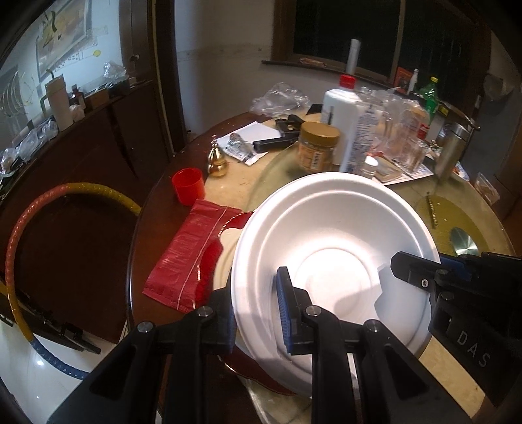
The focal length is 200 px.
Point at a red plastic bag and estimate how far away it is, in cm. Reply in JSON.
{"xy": [183, 257], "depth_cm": 25.3}
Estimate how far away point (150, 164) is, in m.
1.160
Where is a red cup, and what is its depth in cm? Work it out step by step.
Location: (188, 186)
Edges: (174, 192), (204, 181)
Apparent size = √((204 - 174)² + (192 - 181)²) = 32 px
Physical size ≈ 5.3 cm
Depth = focal length × physical size / apparent size = 200 × 5.3 / 32 = 33.1 cm
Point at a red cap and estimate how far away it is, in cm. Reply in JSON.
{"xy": [347, 82], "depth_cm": 27.6}
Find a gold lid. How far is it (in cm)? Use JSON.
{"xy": [320, 132], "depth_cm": 30.3}
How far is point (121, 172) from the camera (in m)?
0.889
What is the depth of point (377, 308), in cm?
11.9
